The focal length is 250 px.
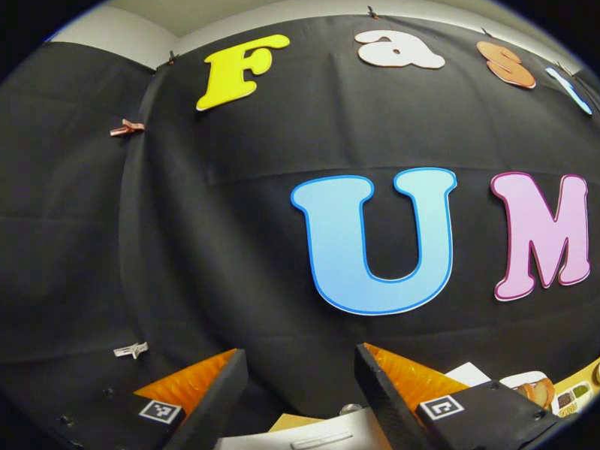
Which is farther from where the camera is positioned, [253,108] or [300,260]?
[253,108]

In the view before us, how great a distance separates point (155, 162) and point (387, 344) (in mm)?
777

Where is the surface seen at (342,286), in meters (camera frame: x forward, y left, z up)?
(0.437, -0.081, -0.132)

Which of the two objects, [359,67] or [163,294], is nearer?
[359,67]

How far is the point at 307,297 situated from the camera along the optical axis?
1.486 feet

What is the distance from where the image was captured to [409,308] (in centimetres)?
40.0

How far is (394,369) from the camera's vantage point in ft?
0.329

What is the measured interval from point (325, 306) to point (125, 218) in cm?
59.0

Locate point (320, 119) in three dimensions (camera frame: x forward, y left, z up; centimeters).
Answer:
(47.8, -4.5, 26.1)

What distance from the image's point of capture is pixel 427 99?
0.424m

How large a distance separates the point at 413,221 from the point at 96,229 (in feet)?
2.483

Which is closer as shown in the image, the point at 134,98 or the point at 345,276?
the point at 345,276

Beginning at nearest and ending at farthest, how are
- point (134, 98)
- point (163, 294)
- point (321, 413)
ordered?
point (321, 413), point (163, 294), point (134, 98)

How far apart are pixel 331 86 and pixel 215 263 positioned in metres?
0.542

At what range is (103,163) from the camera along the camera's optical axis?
0.500m

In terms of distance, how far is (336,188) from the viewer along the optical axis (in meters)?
0.456

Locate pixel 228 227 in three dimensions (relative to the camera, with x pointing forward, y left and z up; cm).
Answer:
(50.5, 15.5, -0.4)

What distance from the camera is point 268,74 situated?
520 millimetres

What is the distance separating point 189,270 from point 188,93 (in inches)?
23.56

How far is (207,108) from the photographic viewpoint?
55.1 cm

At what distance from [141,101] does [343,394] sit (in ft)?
3.881

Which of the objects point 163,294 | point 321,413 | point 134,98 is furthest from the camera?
point 134,98

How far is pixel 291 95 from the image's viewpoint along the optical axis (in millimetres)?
499
